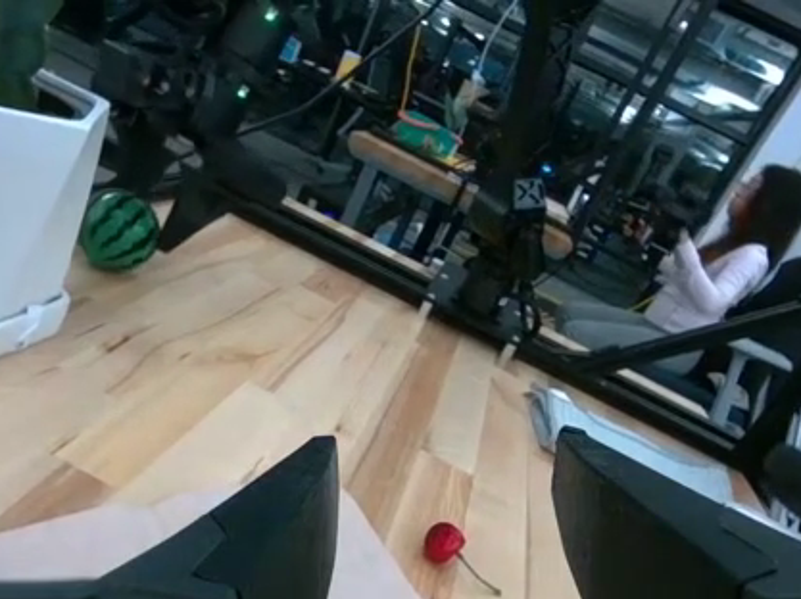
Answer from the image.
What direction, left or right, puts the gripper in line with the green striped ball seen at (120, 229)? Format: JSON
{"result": "left"}

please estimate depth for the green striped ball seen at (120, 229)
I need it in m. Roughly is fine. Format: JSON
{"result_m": 0.47}

